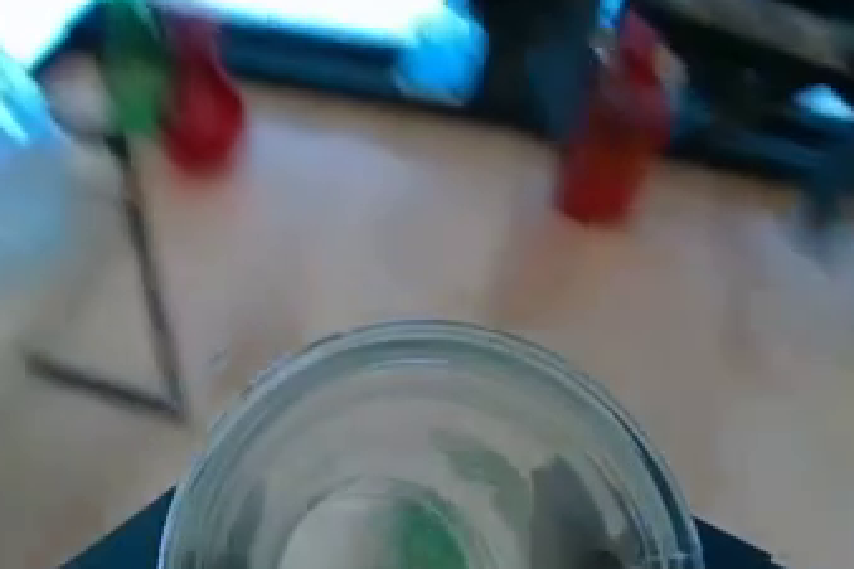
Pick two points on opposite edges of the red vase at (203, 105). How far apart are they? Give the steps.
Physical size ≈ 10.2 cm
Edge pixels: (199, 175), (209, 24)
Size in pixels = √((209 - 199)² + (175 - 24)²) = 151 px
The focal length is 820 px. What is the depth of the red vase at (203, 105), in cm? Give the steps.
Distance from the camera = focal length · physical size / size in pixels = 820 · 10.2 / 151 = 55.4 cm
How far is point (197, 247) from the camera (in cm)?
53.1
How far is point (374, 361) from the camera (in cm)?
9.0
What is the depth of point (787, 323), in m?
0.491
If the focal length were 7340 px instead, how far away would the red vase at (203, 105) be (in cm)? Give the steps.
Distance from the camera = focal length · physical size / size in pixels = 7340 · 10.2 / 151 = 495.8 cm
